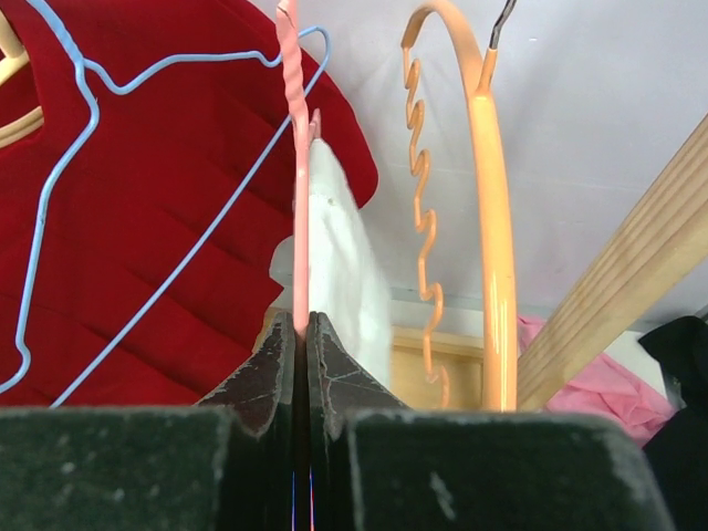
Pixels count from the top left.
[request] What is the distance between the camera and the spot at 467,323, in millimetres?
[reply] 712 mm.
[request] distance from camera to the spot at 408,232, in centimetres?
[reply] 64.0 cm.
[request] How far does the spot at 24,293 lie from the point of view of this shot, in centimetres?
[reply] 23.3 cm.
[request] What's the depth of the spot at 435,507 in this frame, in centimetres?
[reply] 3.1 cm.
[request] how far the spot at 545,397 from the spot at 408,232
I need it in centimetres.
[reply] 28.9 cm.
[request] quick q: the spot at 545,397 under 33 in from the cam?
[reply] Yes.
